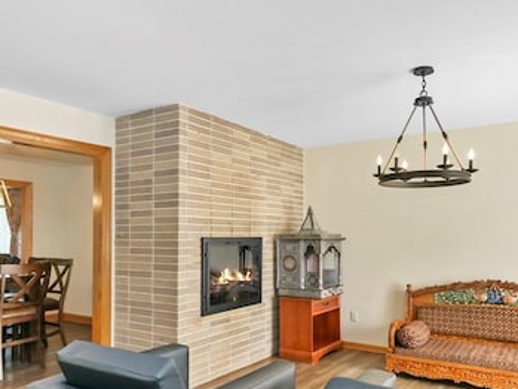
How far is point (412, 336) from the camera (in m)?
4.117
